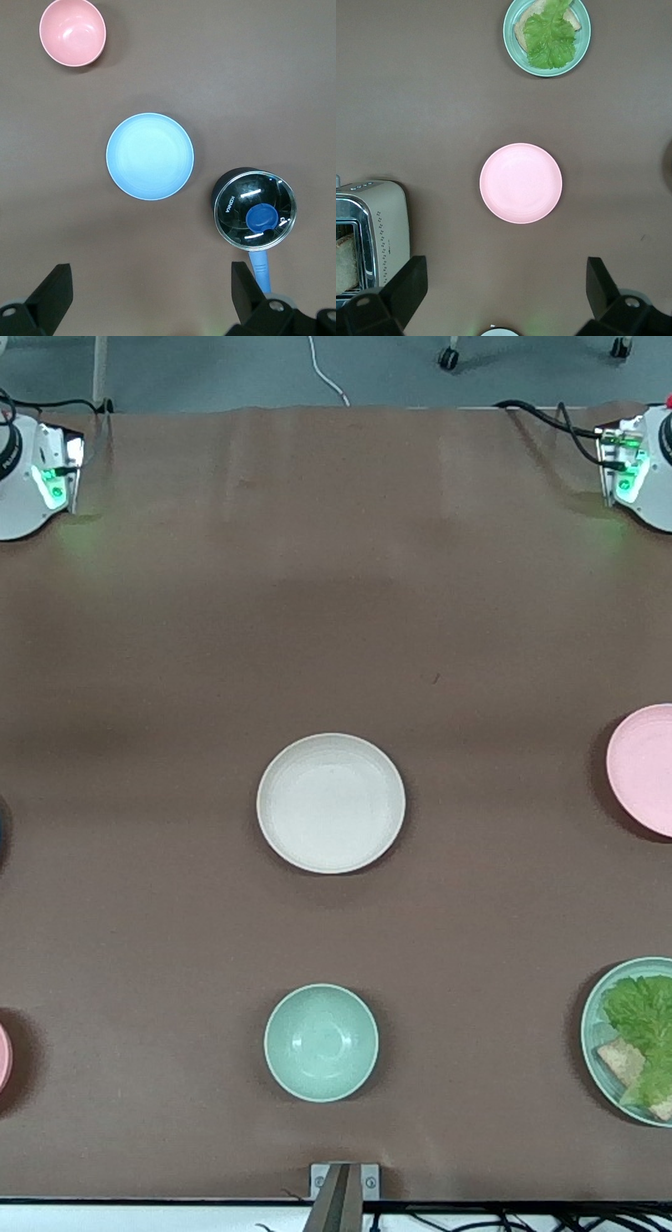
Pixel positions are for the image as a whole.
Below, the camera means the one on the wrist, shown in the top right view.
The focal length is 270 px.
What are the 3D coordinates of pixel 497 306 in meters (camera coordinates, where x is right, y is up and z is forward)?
(-0.018, -0.372, 0.725)

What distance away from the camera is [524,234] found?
69.6 centimetres

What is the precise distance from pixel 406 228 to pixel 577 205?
1.409 feet

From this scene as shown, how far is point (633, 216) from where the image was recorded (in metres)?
0.67

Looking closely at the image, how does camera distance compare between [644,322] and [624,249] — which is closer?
[644,322]

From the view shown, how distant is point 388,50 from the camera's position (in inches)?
25.86

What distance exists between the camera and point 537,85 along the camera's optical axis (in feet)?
2.12

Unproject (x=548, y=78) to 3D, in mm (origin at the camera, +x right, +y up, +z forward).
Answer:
(106, 214, 642)

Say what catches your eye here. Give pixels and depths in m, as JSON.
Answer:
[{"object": "pink plate", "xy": [520, 182], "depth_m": 0.675}]

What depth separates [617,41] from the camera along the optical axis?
62.1 centimetres

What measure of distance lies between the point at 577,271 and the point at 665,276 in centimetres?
23.8

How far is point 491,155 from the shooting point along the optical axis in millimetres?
674

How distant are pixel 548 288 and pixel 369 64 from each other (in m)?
0.71

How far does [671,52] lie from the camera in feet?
2.02

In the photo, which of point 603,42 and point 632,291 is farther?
point 632,291

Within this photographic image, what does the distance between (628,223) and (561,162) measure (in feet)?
0.77

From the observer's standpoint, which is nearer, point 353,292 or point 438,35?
point 353,292

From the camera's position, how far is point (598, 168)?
66.2cm
